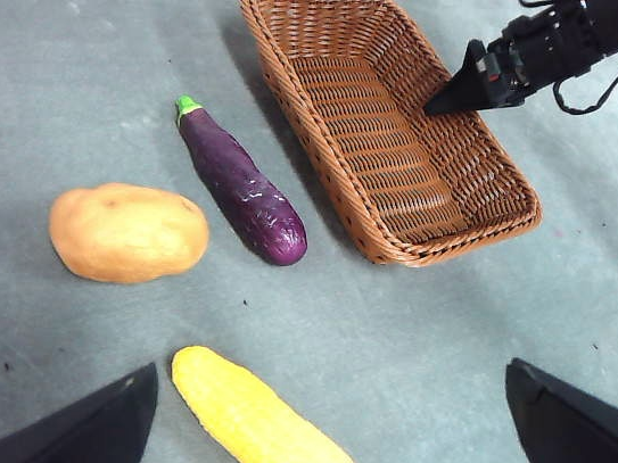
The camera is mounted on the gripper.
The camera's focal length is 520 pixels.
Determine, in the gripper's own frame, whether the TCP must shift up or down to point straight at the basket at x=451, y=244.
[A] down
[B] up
A
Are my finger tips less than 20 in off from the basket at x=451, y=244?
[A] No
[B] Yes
B
